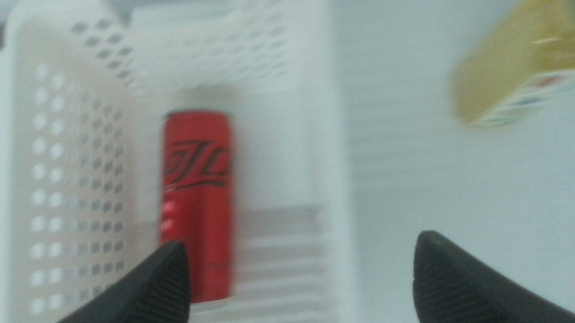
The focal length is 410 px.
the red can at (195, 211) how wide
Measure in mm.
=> 46mm.
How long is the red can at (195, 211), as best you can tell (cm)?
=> 12.8cm.
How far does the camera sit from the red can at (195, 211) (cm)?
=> 26.6cm.
